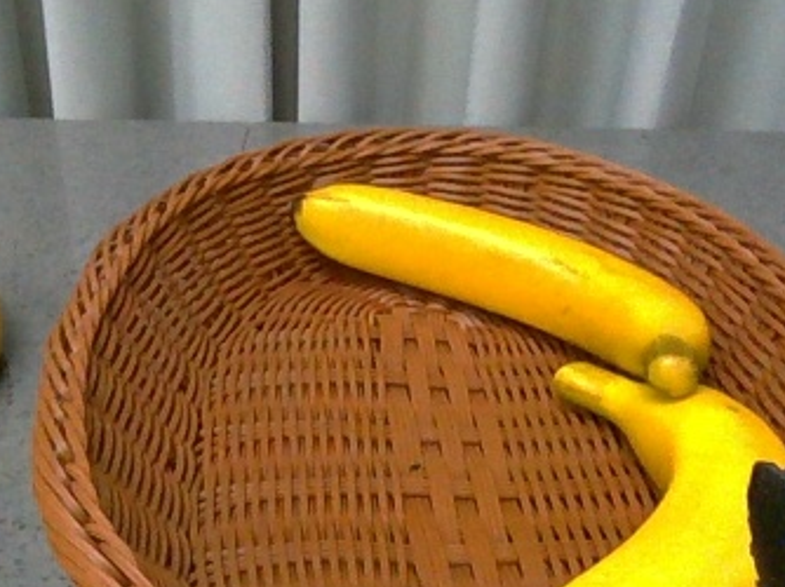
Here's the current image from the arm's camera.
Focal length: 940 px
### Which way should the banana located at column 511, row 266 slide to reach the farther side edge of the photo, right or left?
left

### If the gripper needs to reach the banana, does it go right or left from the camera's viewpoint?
right

